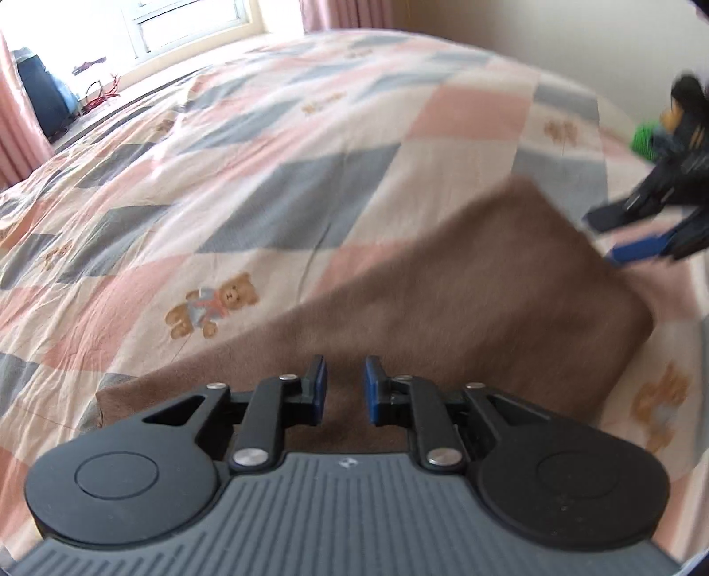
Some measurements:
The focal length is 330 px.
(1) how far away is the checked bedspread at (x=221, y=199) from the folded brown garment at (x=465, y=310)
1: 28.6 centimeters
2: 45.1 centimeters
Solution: 1
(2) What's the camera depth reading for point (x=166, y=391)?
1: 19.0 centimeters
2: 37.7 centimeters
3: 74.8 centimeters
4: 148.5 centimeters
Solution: 1
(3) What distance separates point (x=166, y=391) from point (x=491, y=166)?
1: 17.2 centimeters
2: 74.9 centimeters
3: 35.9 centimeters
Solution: 3
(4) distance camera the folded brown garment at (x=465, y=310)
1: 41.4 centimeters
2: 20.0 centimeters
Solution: 2
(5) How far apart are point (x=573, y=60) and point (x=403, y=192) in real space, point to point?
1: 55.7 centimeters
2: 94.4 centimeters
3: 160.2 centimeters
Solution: 3
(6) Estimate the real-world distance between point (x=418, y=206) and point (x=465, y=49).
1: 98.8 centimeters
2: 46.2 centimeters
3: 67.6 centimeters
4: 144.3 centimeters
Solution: 3
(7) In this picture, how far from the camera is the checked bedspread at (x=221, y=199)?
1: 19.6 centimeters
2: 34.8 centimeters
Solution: 2
